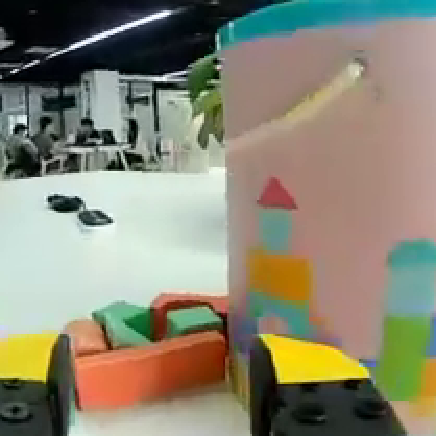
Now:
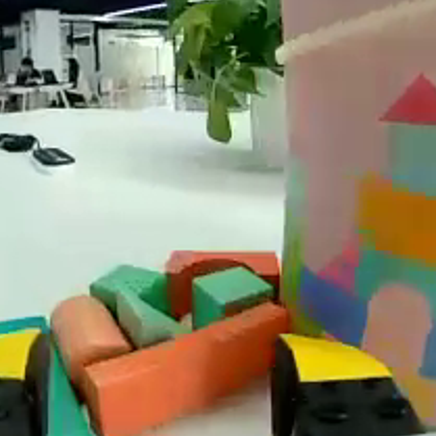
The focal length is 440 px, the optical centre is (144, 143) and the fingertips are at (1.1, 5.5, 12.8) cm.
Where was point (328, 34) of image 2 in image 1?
[240, 141]
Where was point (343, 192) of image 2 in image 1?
[244, 253]
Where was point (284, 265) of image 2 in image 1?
[229, 305]
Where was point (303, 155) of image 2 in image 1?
[232, 226]
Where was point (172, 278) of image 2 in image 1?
[154, 312]
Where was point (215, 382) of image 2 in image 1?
[168, 381]
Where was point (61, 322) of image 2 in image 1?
[69, 334]
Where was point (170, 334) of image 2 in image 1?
[135, 344]
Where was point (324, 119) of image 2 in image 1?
[235, 201]
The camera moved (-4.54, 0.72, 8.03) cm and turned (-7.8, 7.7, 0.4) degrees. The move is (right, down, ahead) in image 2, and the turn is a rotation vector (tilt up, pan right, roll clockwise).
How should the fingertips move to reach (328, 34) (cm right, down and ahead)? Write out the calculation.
Match in image 1: (240, 141)
Lens distortion: too large to triangulate
Estimated depth ≈ 13.3 cm
Right of the camera ≈ 6.1 cm
Down from the camera ≈ -3.6 cm
Offset = (right, down, depth) − fingertips = (6.1, -3.6, 13.3) − (1.1, 5.5, 12.8) = (5.0, -9.1, 0.5) cm
Would closing now pinch that exact spot? no
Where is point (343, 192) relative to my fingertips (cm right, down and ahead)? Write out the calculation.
Match in image 1: (244, 253)
Lens distortion: large, but it mostly cancels out here
Without the rotation = (244, 253) rotated by (7.8, -7.7, -0.4) degrees = (182, 189)
Shift in x = 182 − 343 = -161 px
Pixels from centre = 182 − 144 = 38 px
Depth = (focal length × move right − pixels from centre × move ahead) / shift = (440 × (-4.54) − 38 × 8.03) / (-161) = (-1997.6 − 305.14) / (-161) = -2302.74 / (-161) = 14.3 cm
Right of the camera ≈ 7.0 cm
Down from the camera ≈ 1.8 cm
Offset = (right, down, depth) − fingertips = (7.0, 1.8, 14.3) − (1.1, 5.5, 12.8) = (5.9, -3.7, 1.5) cm
Would closing now pinch that exact spot? no
